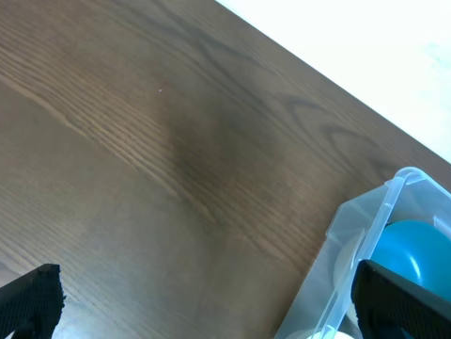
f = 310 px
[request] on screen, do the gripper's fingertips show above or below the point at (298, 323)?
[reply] Above
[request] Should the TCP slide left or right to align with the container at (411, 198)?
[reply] right
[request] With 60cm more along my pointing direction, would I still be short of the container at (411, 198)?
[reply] No
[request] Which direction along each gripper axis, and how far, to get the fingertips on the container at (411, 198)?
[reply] Right by 28.2cm, down by 14.1cm, forward by 27.8cm
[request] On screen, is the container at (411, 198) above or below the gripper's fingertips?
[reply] Above
